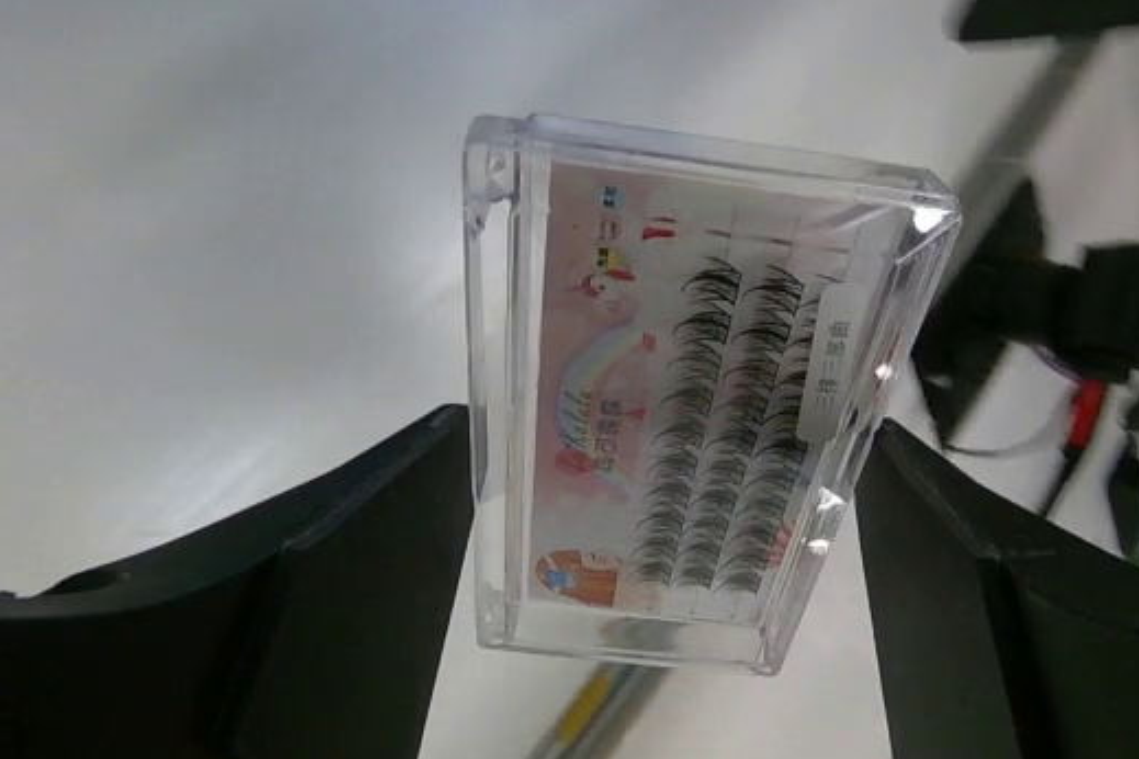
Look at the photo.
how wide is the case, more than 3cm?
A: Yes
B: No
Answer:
A: Yes
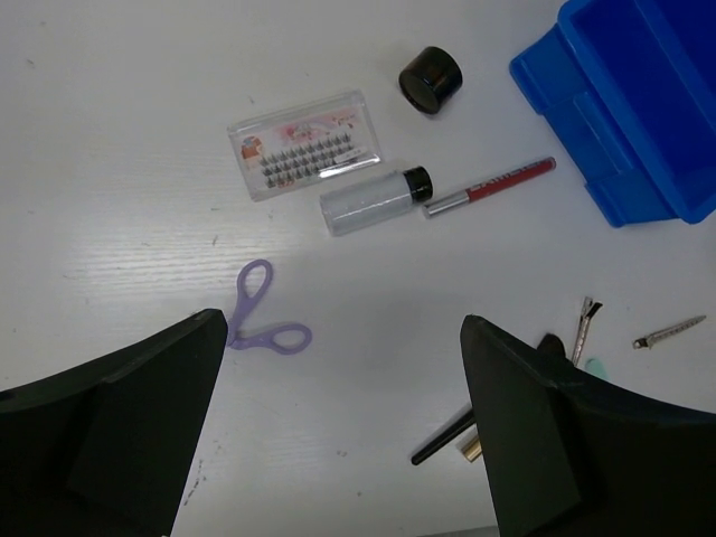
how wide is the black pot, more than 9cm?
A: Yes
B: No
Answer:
B: No
